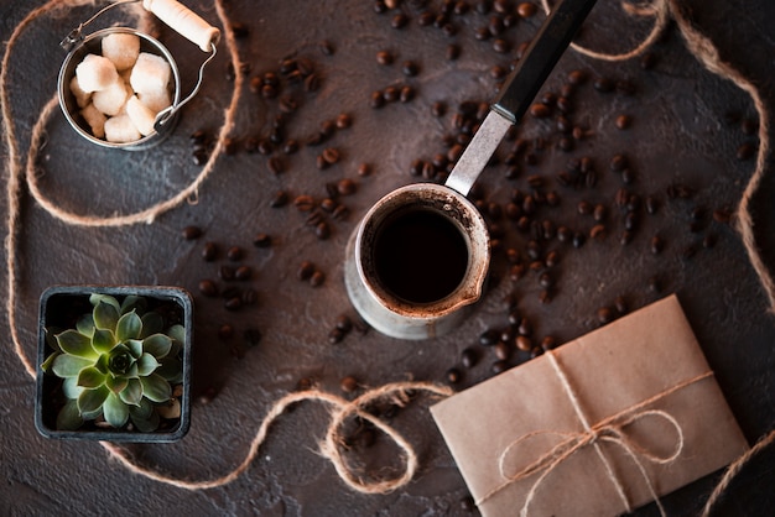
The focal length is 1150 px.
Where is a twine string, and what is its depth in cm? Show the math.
Pixel: (326, 445)
Opposite edges: (130, 470), (450, 393)
Size in pixels = √((450 − 130)² + (470 − 393)²) = 329 px
Real size ≈ 18.0 cm
Depth = focal length × real size ÷ size in pixels = 1150 × 18.0 ÷ 329 = 62.9 cm
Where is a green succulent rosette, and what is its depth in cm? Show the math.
Pixel: (115, 364)
Opposite edges: (57, 419), (162, 320)
Size in pixels = √((162 − 57)² + (419 − 320)²) = 144 px
Real size ≈ 7.2 cm
Depth = focal length × real size ÷ size in pixels = 1150 × 7.2 ÷ 144 = 57.5 cm
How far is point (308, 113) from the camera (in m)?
0.642
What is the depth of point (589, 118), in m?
0.645
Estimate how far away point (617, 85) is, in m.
0.643
